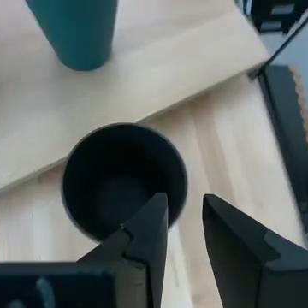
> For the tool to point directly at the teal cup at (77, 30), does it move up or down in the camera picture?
up
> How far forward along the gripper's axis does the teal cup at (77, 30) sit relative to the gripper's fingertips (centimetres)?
13.7
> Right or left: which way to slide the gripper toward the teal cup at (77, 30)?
left
